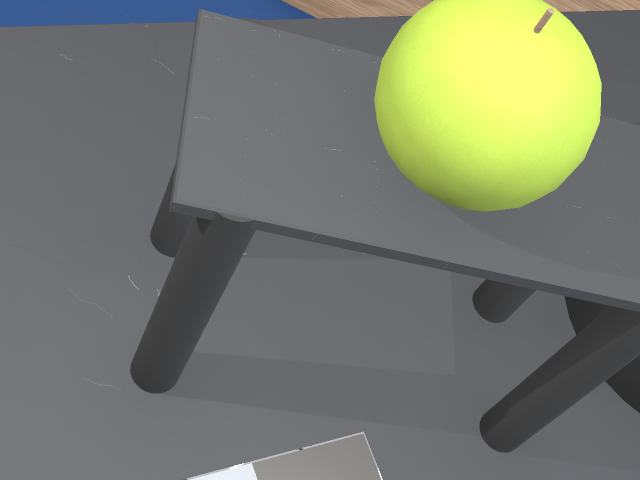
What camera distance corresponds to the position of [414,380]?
1.804 feet

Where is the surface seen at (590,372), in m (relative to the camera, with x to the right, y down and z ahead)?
(0.121, 0.059, 0.467)

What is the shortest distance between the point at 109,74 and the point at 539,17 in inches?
11.77

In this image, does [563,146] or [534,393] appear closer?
[563,146]

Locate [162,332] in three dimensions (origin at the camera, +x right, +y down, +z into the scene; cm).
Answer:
(-6.8, 4.0, 45.1)

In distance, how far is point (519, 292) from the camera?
0.559m

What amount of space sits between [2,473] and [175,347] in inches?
3.67

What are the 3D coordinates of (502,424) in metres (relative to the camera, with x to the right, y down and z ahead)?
(0.092, 0.093, 0.527)

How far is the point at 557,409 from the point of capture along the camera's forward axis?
49.8cm

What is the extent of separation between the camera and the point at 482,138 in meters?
0.354

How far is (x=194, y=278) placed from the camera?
16.14 inches

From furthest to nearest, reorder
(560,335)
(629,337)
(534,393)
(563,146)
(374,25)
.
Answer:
(374,25) → (560,335) → (534,393) → (629,337) → (563,146)

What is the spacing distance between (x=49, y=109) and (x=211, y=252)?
0.706ft

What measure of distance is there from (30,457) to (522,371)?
10.51 inches

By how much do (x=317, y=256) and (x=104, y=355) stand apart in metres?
0.133

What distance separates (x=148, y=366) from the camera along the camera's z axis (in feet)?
1.570

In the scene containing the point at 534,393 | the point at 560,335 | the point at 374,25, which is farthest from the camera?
the point at 374,25

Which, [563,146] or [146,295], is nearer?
[563,146]

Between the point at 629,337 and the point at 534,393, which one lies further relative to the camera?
the point at 534,393

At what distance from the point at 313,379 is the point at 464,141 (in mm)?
210

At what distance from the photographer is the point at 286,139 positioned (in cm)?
40.1

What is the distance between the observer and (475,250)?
0.402m

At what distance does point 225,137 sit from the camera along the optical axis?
39.1 centimetres
